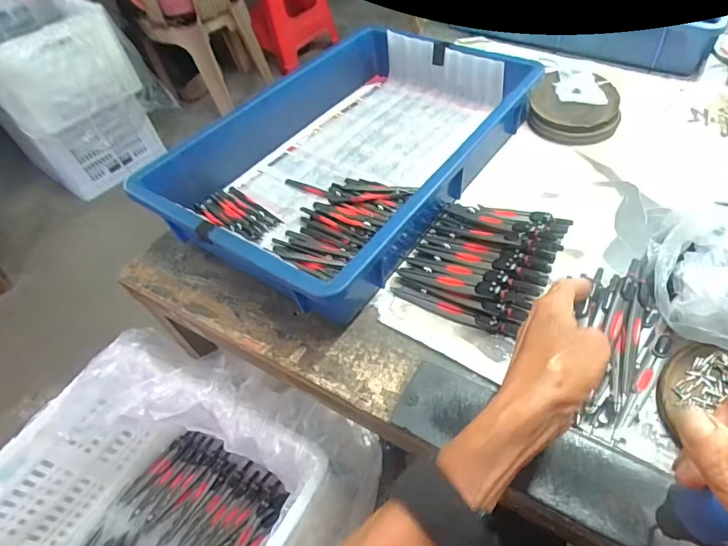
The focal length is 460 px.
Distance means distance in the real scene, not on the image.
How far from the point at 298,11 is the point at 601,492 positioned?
2.056m

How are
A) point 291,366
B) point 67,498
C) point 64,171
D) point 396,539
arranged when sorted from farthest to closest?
point 64,171 > point 67,498 > point 291,366 > point 396,539

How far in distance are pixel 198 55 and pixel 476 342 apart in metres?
1.577

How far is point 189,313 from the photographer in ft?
1.505

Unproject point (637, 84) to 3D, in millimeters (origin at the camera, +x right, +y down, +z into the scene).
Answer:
(386, -266, 599)

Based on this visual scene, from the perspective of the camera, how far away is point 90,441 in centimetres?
62.1

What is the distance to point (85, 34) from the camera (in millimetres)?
1301

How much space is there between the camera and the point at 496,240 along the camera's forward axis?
1.367 ft

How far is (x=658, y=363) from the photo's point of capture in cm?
34.9

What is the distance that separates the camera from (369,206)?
50.5 cm

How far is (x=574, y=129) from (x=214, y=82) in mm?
1441

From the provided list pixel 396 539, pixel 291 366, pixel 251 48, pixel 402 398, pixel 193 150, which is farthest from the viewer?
pixel 251 48

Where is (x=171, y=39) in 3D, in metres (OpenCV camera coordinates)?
(-0.617, -0.762, 1.548)

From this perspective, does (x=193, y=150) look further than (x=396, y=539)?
Yes

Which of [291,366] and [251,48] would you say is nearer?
[291,366]

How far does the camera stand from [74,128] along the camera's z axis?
1377mm

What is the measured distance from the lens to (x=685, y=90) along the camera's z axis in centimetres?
58.2

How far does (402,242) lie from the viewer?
0.465 metres

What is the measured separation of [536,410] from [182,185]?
0.429 metres

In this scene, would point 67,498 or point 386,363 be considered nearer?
point 386,363

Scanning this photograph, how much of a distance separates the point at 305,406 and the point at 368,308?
0.186 meters

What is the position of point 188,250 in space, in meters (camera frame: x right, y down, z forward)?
(-0.181, -0.024, 0.501)

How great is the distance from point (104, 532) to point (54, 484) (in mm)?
102
